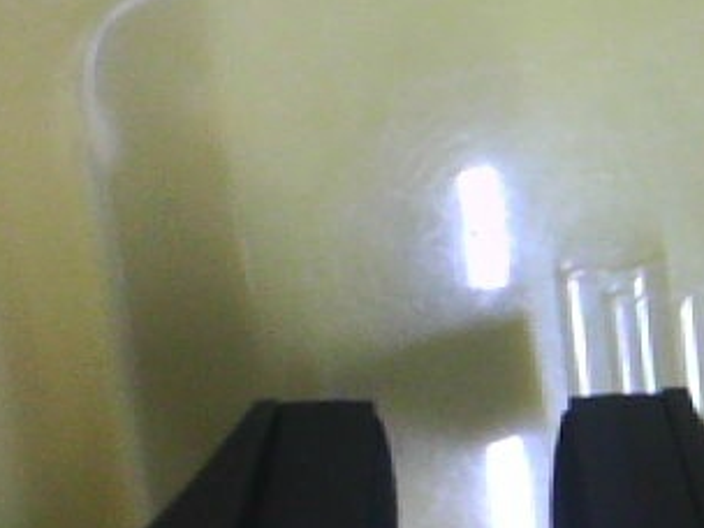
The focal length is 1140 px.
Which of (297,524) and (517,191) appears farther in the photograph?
(517,191)

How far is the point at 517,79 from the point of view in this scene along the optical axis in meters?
0.146

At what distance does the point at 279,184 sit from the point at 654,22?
0.181 feet

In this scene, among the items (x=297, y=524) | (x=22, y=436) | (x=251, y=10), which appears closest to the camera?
(x=297, y=524)

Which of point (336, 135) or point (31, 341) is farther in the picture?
point (336, 135)

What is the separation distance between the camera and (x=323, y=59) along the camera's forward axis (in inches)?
5.52

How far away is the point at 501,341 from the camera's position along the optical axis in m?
0.152

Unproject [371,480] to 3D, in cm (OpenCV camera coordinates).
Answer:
(0.2, 1.9, 10.1)

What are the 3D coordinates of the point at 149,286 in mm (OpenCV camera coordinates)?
(-24, 3, 139)

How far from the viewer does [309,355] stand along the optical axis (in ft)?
0.481

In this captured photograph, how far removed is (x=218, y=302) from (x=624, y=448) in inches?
2.21

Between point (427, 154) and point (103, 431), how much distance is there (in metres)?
0.051

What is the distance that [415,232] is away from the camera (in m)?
0.147

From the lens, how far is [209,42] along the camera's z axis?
0.136 m

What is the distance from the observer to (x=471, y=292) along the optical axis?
0.150m

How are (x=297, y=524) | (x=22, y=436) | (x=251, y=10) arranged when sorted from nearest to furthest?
(x=297, y=524)
(x=22, y=436)
(x=251, y=10)

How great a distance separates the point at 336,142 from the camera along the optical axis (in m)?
0.143

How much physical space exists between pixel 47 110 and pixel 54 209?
0.035 ft

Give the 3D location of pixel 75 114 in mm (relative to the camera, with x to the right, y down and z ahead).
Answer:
(-31, -17, 131)

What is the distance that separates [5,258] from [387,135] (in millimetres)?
50

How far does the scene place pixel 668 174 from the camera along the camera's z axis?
154 mm

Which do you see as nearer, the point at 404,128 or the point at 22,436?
the point at 22,436

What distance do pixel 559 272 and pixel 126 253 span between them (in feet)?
0.185
